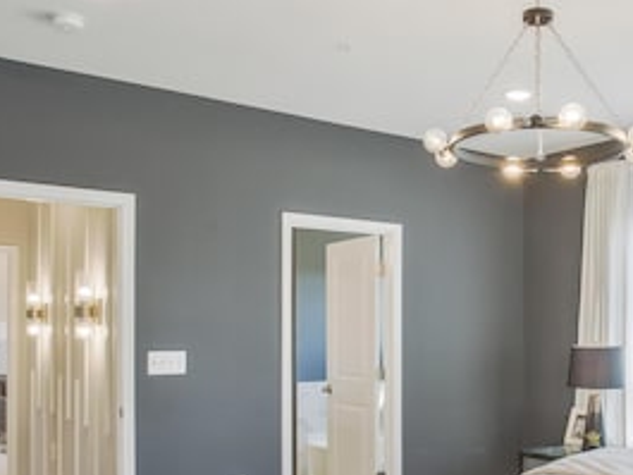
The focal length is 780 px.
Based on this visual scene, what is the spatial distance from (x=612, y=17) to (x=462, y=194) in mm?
2645

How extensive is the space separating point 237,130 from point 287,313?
1.18 metres

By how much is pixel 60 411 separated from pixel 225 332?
77.3 inches

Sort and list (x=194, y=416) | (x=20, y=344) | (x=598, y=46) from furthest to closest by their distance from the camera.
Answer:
(x=20, y=344), (x=194, y=416), (x=598, y=46)

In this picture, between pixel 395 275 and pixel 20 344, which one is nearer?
pixel 395 275

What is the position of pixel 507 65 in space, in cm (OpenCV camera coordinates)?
(101, -90, 407)

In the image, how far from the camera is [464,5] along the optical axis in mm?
3369

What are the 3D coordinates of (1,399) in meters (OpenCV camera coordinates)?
(-3.72, 2.02, 10.50)

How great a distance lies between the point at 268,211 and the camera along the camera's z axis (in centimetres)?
513

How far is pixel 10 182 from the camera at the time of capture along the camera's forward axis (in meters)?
4.44

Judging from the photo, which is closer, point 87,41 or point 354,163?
point 87,41

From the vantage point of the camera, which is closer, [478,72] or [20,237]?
[478,72]

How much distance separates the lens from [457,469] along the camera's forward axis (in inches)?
224

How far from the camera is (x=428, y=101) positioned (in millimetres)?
4816

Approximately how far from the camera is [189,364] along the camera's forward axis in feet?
15.8

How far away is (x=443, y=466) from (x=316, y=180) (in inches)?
89.3

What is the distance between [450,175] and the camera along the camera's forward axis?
19.3ft

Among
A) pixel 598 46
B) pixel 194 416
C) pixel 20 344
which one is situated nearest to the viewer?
pixel 598 46

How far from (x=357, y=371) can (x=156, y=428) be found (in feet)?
5.35

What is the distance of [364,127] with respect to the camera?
5491mm

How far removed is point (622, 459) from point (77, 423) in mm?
3825

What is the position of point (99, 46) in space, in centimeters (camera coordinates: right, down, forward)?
(-101, -92, 423)

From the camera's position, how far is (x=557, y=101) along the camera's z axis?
467cm
